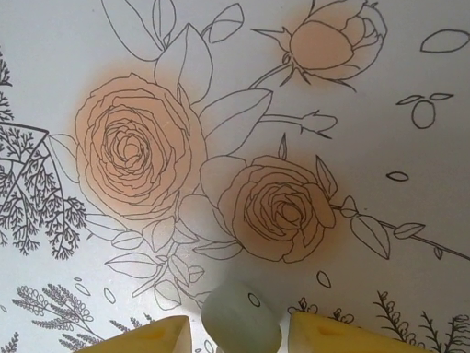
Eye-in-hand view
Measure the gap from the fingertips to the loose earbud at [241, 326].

I estimate 0.3 in.

